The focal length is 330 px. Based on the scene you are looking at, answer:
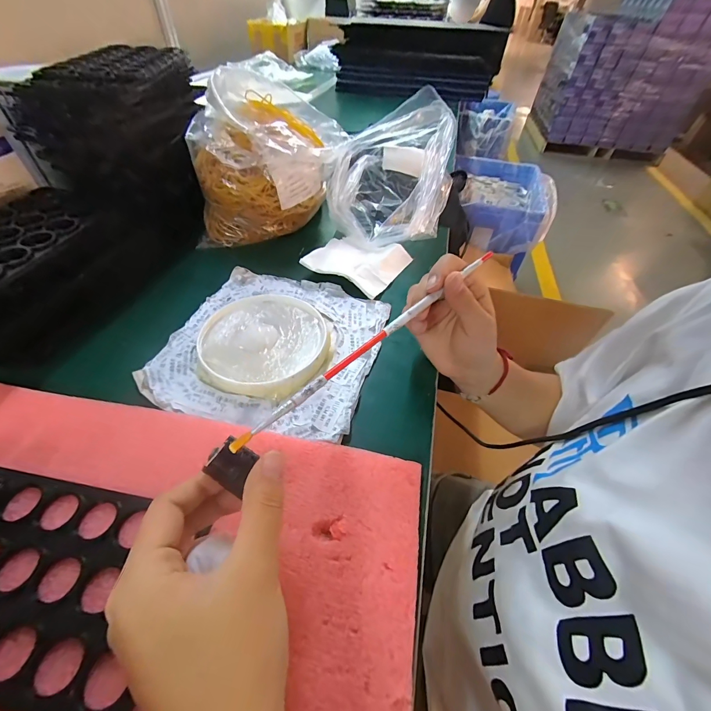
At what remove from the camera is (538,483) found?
25.9 centimetres

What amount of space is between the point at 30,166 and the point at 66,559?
1.423ft

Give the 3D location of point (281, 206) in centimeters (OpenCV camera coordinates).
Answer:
(-9.5, -19.1, 42.3)

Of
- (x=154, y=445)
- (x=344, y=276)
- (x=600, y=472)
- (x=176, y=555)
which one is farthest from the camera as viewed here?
(x=344, y=276)

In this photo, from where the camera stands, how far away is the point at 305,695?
0.538 feet

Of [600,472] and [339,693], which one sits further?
[600,472]

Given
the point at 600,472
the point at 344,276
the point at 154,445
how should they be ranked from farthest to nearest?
1. the point at 344,276
2. the point at 154,445
3. the point at 600,472

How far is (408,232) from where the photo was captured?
1.420 feet

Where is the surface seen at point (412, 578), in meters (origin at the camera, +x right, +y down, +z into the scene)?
(0.034, 0.136, 0.199)

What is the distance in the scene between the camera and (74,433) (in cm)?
24.9

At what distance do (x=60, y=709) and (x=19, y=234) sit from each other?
0.35 metres

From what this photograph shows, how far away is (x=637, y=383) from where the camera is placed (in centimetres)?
24.1

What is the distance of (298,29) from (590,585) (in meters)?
1.93

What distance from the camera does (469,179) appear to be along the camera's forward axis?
5.038ft

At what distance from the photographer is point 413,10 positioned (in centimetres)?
146.0

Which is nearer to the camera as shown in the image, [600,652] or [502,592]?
[600,652]

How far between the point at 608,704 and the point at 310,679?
15.4 centimetres

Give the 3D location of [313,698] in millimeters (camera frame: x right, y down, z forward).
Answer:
(-21, 170, 163)

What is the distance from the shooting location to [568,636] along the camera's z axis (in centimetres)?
20.0

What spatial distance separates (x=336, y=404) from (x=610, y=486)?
0.20 meters

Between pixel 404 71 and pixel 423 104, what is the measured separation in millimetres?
764

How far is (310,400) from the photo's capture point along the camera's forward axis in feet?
0.95

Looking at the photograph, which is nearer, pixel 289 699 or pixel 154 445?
pixel 289 699
